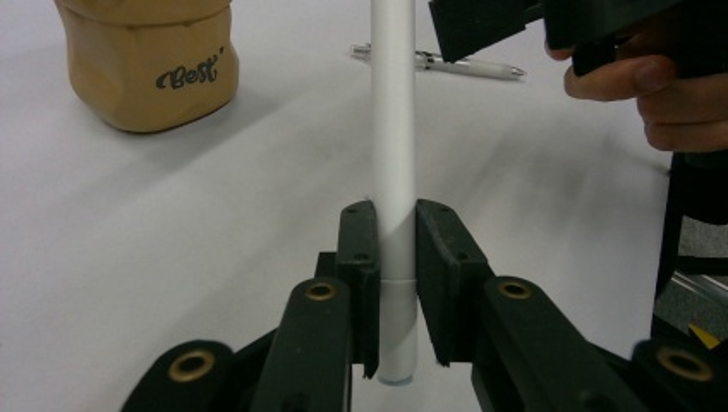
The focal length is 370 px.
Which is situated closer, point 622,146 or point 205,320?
point 205,320

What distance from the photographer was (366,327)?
0.07 metres

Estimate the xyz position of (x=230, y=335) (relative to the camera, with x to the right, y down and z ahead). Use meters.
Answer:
(-0.051, 0.050, 0.144)

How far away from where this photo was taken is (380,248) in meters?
0.09

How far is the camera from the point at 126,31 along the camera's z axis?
159 mm

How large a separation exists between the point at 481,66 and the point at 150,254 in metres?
0.28

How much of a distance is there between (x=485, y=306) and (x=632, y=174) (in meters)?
0.26

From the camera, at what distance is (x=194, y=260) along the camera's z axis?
0.16 meters

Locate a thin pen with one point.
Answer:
[438, 60]

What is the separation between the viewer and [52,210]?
6.43 inches

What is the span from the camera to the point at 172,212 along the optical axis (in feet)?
0.57

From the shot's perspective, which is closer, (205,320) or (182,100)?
(205,320)

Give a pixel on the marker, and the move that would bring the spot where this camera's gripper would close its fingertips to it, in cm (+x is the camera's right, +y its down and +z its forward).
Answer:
(395, 155), offset (-0.2, -1.9, -2.6)

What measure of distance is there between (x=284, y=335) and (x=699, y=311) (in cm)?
138.0

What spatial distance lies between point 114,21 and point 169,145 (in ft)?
0.21

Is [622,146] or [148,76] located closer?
[148,76]

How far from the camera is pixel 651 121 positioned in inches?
6.97

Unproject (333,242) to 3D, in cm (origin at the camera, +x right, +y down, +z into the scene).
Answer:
(-1.4, 1.8, 18.0)

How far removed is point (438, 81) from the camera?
29.4cm
